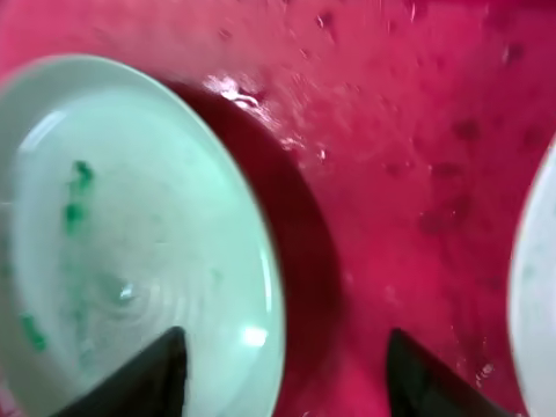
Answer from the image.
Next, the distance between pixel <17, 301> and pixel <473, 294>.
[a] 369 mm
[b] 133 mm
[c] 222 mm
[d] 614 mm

c

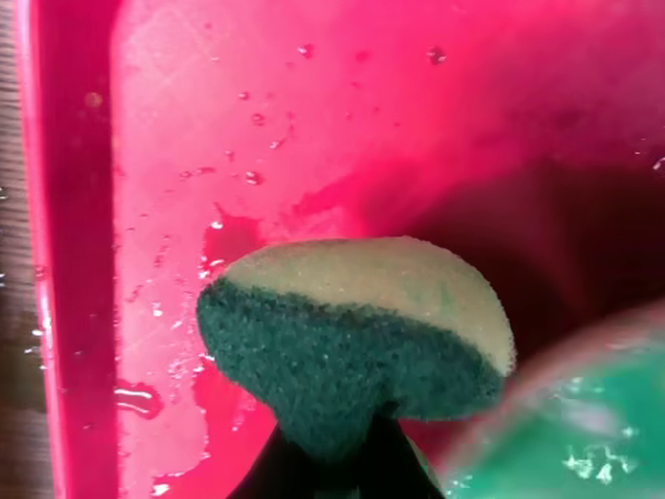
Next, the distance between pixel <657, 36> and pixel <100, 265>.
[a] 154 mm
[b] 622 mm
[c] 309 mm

a

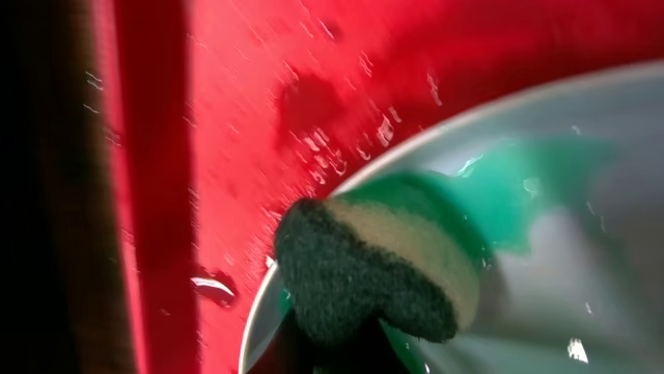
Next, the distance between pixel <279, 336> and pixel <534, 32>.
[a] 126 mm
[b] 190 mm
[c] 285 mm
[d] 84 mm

d

